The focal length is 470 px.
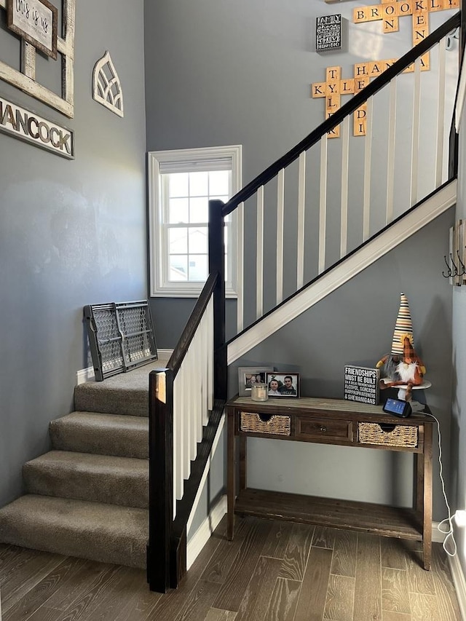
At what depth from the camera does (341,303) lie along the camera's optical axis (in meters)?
2.76

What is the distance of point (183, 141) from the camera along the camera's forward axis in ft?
14.1

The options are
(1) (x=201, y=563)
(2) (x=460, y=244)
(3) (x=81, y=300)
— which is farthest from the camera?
(3) (x=81, y=300)

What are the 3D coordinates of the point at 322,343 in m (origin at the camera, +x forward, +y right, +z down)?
(2.83, 0.54, 0.20)

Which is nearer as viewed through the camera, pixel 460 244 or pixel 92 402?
pixel 460 244

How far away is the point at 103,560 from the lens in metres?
2.46

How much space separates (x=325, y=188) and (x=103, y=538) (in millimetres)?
2218

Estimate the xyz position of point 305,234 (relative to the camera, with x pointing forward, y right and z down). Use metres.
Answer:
(4.00, 0.61, -0.64)

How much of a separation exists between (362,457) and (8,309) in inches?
90.2

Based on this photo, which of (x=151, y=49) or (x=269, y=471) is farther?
(x=151, y=49)

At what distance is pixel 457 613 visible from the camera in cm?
211

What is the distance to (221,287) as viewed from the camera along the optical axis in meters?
2.98

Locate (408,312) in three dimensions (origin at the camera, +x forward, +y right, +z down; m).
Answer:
(2.53, 0.94, 0.01)

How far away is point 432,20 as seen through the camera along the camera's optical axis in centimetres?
373

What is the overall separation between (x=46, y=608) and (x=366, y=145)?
9.04 feet

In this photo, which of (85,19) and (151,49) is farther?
(151,49)

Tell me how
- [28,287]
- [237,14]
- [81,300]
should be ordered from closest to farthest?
[28,287] → [81,300] → [237,14]

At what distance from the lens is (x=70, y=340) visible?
334cm

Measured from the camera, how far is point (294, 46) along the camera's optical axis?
400 centimetres

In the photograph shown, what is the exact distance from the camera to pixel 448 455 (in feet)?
8.61

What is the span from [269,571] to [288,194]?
2.85m

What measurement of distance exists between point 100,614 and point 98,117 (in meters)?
3.28

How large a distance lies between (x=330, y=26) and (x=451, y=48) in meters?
0.97
